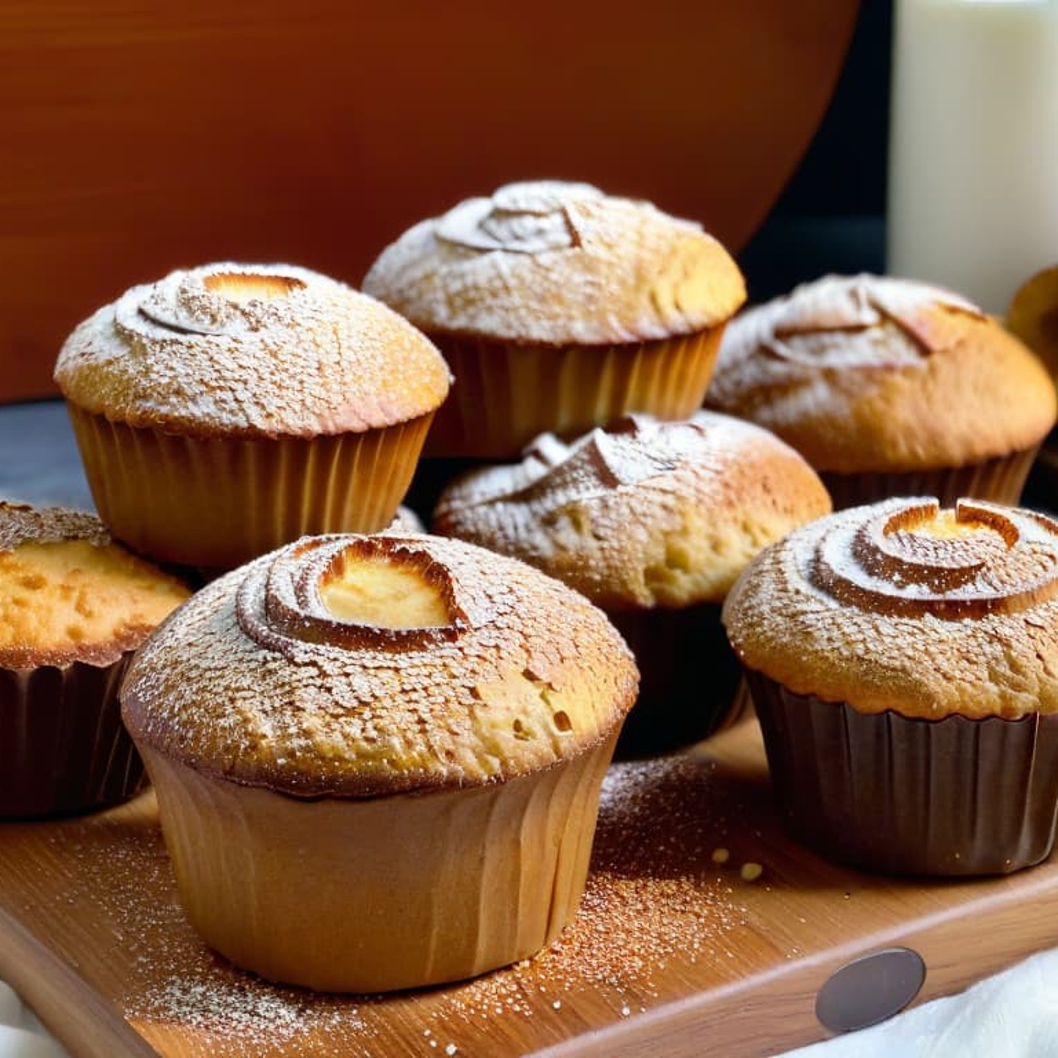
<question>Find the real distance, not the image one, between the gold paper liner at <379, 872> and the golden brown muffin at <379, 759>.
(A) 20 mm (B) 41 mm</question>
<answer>A</answer>
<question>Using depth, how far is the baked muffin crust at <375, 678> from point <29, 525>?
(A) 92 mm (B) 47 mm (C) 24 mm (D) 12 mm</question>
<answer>A</answer>
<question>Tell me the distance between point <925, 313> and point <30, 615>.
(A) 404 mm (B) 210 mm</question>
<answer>B</answer>
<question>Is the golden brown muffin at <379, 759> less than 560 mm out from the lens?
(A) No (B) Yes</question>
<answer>B</answer>
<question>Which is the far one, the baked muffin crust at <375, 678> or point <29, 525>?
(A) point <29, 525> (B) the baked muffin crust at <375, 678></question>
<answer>A</answer>
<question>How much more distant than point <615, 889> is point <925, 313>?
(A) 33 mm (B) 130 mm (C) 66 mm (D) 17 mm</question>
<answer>B</answer>
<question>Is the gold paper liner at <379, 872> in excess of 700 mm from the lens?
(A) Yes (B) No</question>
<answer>B</answer>
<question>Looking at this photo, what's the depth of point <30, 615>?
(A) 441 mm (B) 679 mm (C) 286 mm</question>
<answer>A</answer>
